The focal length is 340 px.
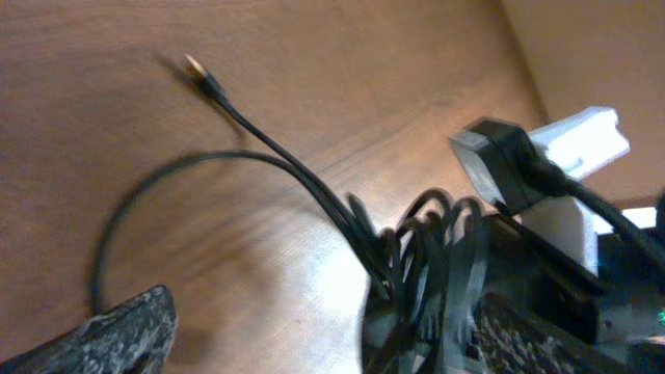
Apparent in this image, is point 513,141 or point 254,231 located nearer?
point 513,141

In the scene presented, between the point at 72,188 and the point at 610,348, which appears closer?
the point at 610,348

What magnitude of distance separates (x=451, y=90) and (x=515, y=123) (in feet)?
0.73

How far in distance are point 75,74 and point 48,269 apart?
0.381 ft

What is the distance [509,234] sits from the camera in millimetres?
181

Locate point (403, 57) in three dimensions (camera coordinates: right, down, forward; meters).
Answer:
(0.092, -0.169, 0.438)

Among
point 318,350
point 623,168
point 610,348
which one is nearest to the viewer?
point 610,348

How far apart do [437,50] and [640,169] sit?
0.59 meters

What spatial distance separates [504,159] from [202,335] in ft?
0.68

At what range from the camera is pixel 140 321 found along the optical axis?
7.7 centimetres

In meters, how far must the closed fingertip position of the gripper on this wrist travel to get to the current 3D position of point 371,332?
0.09

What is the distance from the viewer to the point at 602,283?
141mm

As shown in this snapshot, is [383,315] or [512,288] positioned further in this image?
[383,315]

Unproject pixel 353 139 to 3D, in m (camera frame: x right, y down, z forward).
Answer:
(0.021, -0.049, 0.348)

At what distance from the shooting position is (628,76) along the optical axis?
67.2 centimetres

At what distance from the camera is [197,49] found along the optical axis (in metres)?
0.26

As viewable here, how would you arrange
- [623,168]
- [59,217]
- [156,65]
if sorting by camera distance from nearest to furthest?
[59,217]
[156,65]
[623,168]

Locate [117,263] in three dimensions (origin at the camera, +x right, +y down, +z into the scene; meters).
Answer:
(-0.127, 0.045, 0.198)

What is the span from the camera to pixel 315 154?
311mm

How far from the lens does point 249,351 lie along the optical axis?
237 millimetres

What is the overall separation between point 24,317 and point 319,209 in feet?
0.66

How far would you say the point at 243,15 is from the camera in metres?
0.29

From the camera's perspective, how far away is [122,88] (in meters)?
0.22

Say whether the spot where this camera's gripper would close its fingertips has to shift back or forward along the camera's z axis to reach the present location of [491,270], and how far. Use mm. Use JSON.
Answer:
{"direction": "forward", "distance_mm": 69}

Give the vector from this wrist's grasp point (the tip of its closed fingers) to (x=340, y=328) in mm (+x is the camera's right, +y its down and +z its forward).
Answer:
(7, 88, 194)

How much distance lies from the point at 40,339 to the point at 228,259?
0.11 metres

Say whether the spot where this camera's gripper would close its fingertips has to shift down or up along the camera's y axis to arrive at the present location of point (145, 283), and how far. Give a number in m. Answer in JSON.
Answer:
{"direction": "down", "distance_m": 0.025}
